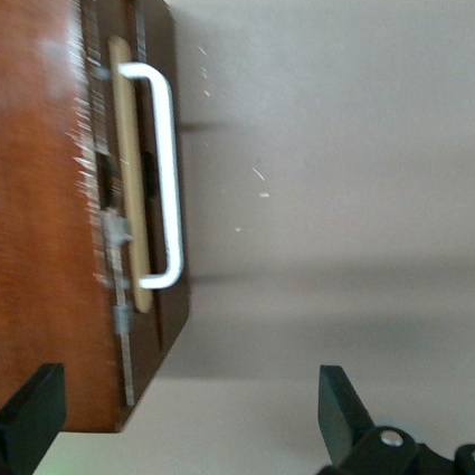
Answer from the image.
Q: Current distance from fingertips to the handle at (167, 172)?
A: The fingertips are 175 mm from the handle at (167, 172).
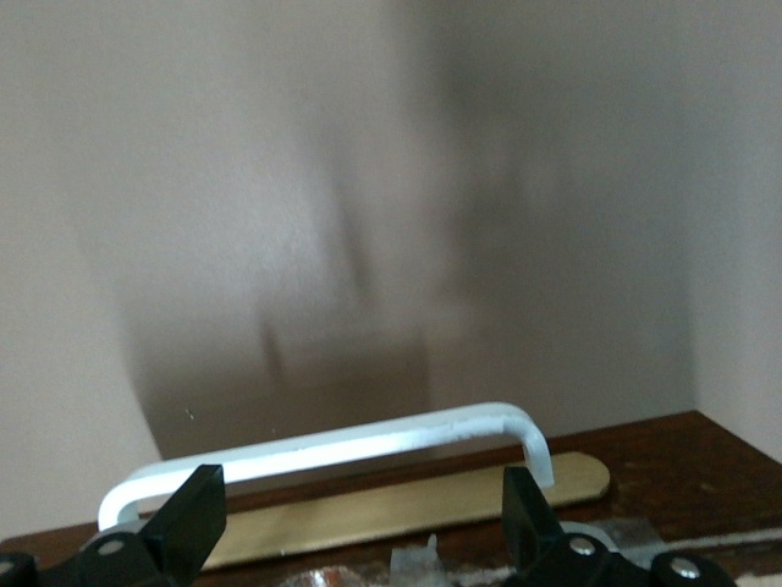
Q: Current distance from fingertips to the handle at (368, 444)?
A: The fingertips are 12 mm from the handle at (368, 444).
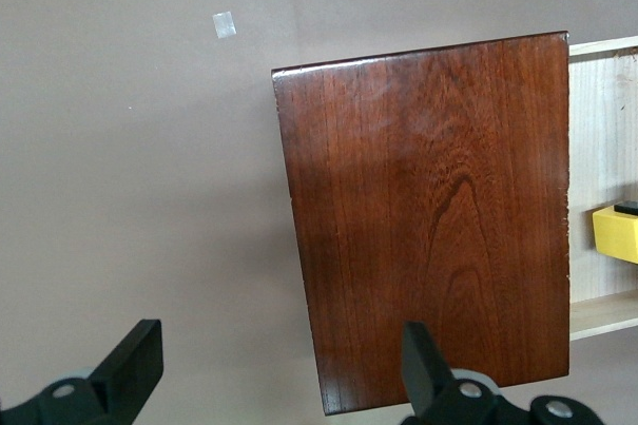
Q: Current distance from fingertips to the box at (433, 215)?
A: The fingertips are 243 mm from the box at (433, 215).
